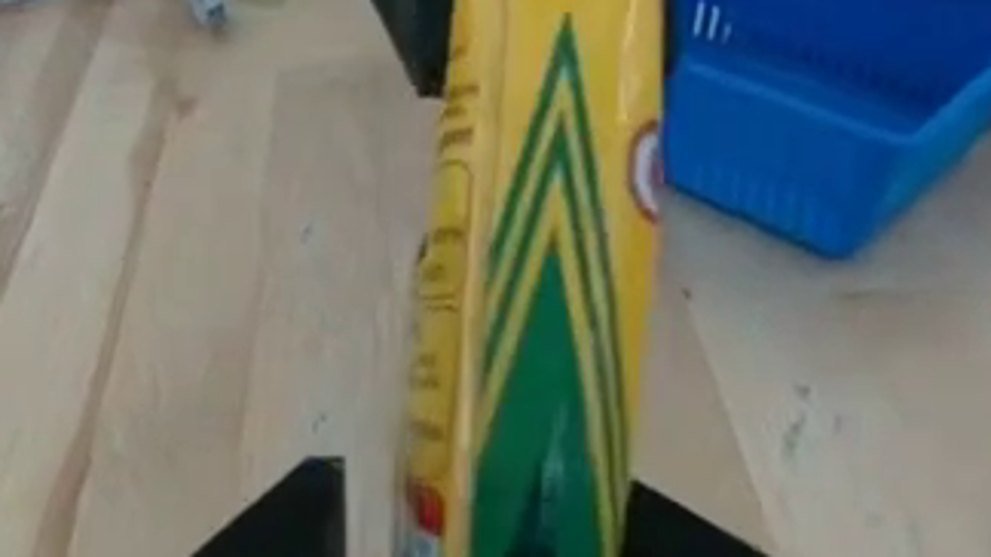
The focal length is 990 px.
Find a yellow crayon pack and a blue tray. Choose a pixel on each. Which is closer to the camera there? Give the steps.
Yellow crayon pack: at (533, 276), depth: about 7.5 cm
Blue tray: at (857, 44), depth: about 37.0 cm
Compare the depths: 7.5 < 37.0
Closer to the camera: yellow crayon pack
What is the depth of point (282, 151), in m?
0.407
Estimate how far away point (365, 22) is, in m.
0.481
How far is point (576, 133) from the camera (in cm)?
7.6
